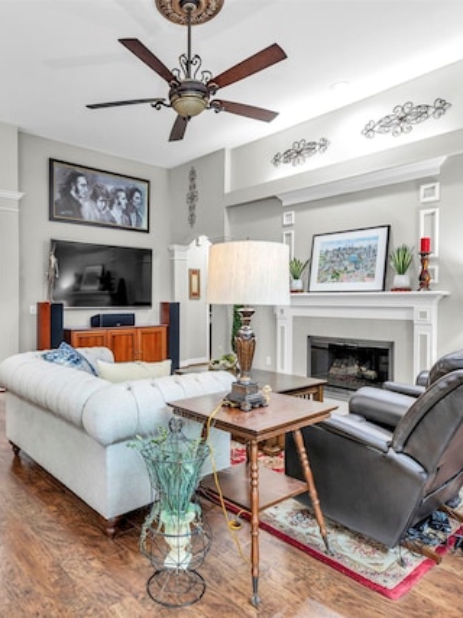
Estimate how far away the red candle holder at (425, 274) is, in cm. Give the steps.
Edges: (424, 252), (424, 291)
Physical size: about 37.3 cm
Size in the image = 291 - 252 = 39 px
Focal length: about 440 px
Depth = focal length * physical size / size in the image = 440 * 37.3 / 39 = 420.8 cm
